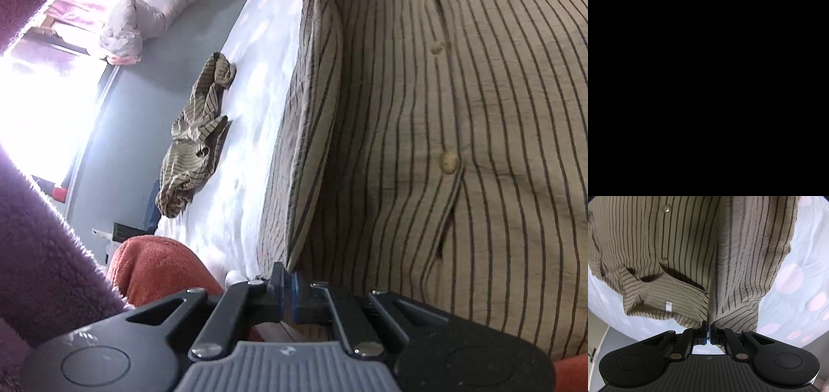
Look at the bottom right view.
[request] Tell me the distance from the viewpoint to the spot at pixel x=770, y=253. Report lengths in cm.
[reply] 12.4 centimeters
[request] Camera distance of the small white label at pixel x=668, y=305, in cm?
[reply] 24.3 centimeters
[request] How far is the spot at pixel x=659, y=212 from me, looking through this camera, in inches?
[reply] 4.1 inches
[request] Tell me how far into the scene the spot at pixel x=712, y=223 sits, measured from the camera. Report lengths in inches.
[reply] 4.1 inches
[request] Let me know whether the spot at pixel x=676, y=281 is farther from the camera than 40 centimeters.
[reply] no
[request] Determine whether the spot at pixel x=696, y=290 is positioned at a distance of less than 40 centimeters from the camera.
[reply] yes
